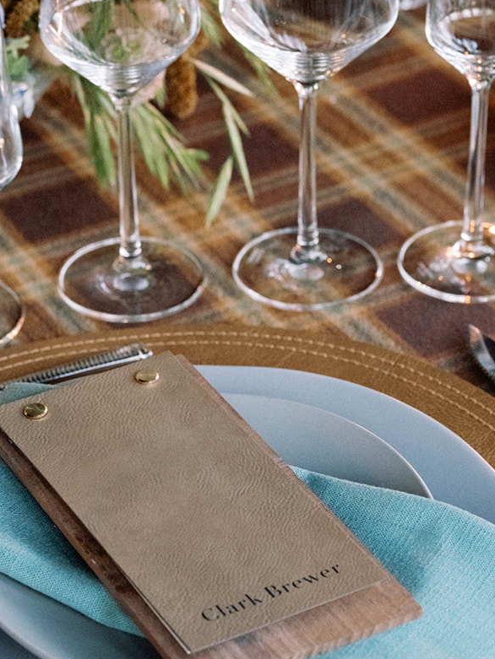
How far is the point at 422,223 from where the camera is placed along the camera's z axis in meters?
1.15

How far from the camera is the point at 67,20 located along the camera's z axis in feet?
3.24

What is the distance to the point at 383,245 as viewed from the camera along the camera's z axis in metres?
1.12

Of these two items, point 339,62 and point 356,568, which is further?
point 339,62

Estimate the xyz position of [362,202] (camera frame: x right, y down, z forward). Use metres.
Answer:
(0.09, -0.10, 1.17)

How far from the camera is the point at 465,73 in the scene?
3.43 ft

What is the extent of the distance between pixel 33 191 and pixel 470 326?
388mm

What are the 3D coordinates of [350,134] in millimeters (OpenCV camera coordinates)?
(86, -163, 1252)

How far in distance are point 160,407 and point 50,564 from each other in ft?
0.38

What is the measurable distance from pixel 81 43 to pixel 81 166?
24cm

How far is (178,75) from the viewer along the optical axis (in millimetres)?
1220

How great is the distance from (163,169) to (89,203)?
65 millimetres

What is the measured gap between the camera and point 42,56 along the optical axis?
3.90ft

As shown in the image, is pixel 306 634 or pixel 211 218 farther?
pixel 211 218

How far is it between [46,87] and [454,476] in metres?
0.55

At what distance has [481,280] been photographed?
107 cm

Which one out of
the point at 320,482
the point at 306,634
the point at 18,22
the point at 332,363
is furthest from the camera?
the point at 18,22

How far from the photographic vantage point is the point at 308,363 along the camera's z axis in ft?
3.16

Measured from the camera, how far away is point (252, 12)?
1.01 m

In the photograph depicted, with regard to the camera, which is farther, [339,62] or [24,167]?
[24,167]

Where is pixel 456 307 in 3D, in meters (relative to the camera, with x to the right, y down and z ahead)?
(0.15, -0.02, 1.04)

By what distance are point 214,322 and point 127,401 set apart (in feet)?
0.70

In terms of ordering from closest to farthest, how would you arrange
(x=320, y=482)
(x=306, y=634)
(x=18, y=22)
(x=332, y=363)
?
(x=306, y=634)
(x=320, y=482)
(x=332, y=363)
(x=18, y=22)
